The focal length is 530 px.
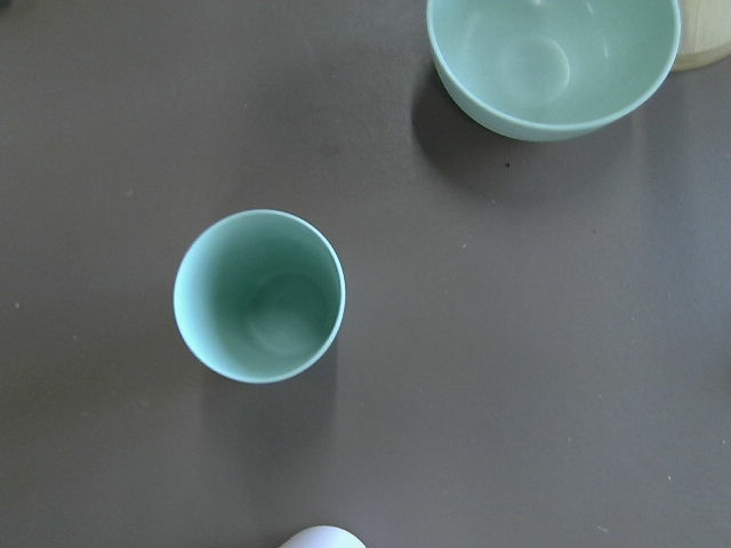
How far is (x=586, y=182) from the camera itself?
1.062 ft

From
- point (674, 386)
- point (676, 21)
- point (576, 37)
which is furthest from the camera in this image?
point (576, 37)

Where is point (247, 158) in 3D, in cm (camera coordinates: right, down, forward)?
(-7.5, -7.2, 33.2)

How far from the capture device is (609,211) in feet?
1.050

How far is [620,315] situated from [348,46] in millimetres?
238

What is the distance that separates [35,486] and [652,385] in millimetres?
357

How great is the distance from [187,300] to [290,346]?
8.3cm

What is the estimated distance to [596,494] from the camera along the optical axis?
29.2 centimetres

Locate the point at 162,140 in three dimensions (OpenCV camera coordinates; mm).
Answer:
(-129, -83, 335)

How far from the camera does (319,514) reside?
11.58 inches

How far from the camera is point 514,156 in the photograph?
1.075 feet

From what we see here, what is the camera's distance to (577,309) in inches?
12.22

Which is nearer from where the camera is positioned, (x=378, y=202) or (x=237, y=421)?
(x=237, y=421)

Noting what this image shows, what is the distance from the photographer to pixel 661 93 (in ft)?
1.092

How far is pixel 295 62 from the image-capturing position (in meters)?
0.342

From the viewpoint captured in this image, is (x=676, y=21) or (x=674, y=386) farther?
(x=674, y=386)

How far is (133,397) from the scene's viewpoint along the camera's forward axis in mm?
308

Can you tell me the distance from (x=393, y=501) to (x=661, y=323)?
18.6 centimetres

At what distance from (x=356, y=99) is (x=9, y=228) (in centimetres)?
23.1

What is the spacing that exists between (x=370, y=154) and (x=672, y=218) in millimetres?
187

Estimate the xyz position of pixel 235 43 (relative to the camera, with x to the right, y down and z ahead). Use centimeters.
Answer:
(-8.6, -14.9, 34.5)

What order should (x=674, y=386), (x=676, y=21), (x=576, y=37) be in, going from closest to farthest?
(x=676, y=21) → (x=674, y=386) → (x=576, y=37)
